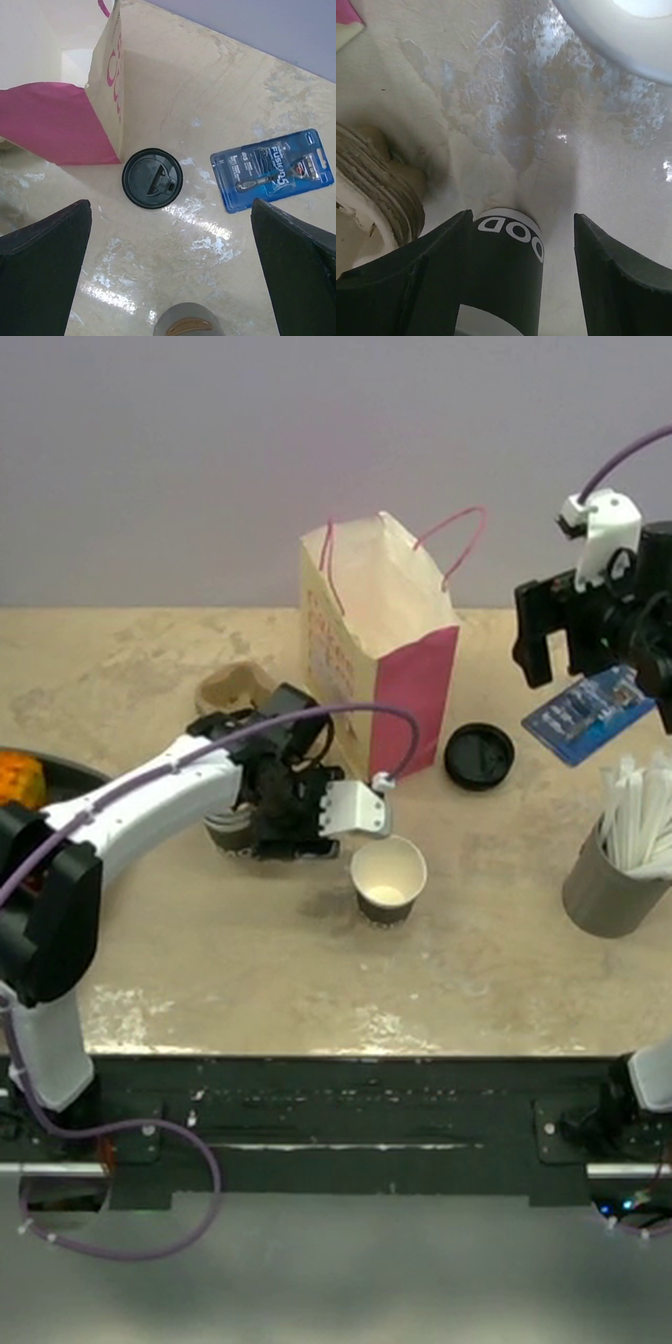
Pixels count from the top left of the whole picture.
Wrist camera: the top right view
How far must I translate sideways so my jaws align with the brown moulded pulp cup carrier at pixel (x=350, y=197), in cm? 9.4 cm to the left
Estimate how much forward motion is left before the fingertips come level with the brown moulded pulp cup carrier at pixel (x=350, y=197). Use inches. approx. 0.5 in
